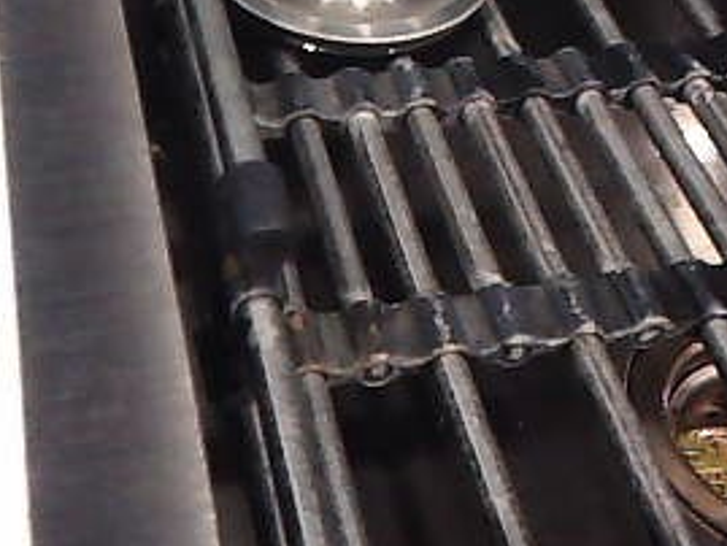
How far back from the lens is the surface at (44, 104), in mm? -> 213 millimetres.
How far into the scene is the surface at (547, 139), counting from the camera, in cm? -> 32.4 centimetres.
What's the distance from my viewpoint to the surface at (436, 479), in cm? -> 26.2 centimetres.
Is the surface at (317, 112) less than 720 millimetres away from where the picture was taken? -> Yes.
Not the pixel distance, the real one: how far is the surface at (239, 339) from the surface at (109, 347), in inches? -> 1.6 inches.
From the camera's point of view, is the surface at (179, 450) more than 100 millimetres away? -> Yes.
